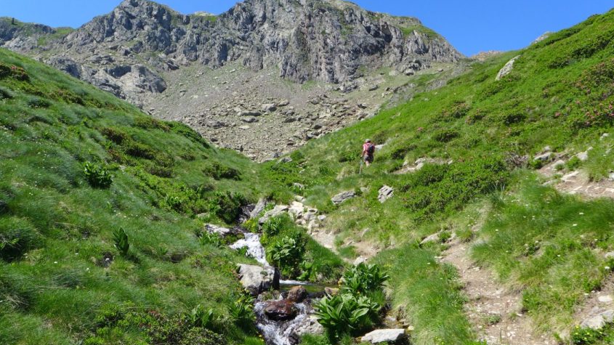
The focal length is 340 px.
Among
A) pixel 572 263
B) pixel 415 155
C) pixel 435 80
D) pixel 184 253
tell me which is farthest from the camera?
pixel 435 80

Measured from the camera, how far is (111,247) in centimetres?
1037

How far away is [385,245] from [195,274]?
305 inches

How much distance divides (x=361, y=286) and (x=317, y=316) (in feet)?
5.91

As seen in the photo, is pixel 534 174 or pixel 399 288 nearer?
pixel 399 288

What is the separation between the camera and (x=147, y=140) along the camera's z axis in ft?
81.1

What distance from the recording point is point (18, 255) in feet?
26.8

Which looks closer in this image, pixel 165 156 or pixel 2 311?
pixel 2 311

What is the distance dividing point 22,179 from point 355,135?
30419 millimetres

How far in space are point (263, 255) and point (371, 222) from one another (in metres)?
5.40

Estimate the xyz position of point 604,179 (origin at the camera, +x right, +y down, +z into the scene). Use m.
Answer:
(9.05, 0.20, 10.58)

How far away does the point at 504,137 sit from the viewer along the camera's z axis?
1784 cm

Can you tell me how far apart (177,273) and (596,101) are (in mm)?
18680

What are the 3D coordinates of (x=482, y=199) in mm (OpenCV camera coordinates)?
(6550, 1000, 12894)

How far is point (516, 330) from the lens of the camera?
7.21 metres

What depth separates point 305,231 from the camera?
715 inches

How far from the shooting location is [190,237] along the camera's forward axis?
1403 centimetres

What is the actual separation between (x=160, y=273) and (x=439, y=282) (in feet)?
26.6

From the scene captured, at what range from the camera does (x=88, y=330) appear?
714 centimetres

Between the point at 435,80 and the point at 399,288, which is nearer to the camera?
the point at 399,288

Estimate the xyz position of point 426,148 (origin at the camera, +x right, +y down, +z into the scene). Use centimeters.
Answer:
(760, -152, 2190)

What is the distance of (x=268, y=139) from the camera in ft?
215

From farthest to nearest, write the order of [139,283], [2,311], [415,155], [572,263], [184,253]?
[415,155]
[184,253]
[139,283]
[572,263]
[2,311]
